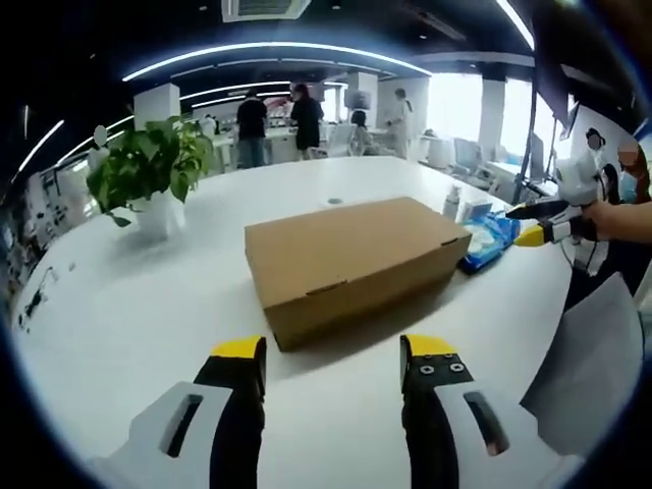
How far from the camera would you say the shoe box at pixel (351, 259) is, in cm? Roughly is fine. Around 23 centimeters.
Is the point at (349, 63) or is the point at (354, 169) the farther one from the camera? The point at (349, 63).
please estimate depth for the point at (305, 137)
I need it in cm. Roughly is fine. Around 266 centimeters.
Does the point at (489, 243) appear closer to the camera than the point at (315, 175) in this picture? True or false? True.
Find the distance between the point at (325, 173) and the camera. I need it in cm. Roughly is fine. Around 85 centimeters.
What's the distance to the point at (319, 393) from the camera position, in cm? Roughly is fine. Around 18 centimeters.
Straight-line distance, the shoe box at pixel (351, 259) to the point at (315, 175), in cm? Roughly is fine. Around 67 centimeters.
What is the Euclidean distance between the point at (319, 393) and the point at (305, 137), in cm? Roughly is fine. Around 297 centimeters.
